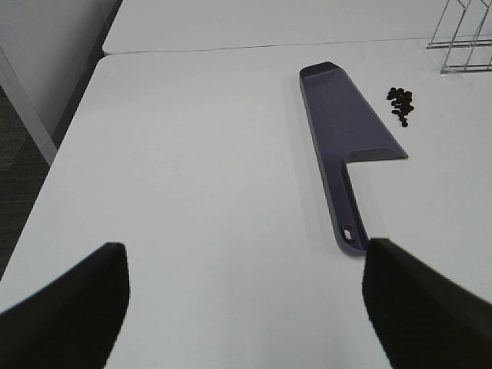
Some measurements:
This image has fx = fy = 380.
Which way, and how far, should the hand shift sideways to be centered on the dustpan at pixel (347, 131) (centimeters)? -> Roughly 14.4 cm to the right for the dustpan at pixel (347, 131).
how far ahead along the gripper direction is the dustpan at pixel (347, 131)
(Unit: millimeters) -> Approximately 394 mm.
